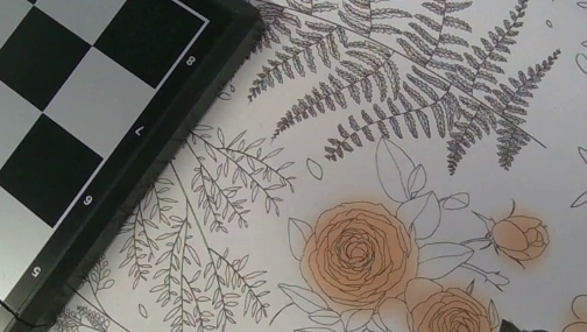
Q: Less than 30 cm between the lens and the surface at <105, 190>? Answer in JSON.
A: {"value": true}
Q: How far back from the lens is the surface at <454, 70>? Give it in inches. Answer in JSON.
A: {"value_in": 7.7}
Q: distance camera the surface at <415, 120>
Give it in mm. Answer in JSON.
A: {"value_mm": 192}
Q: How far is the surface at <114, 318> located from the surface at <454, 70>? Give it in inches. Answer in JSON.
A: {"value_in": 6.3}
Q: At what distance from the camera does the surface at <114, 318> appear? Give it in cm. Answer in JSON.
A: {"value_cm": 18.5}
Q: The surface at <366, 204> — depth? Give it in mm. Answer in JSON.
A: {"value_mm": 187}
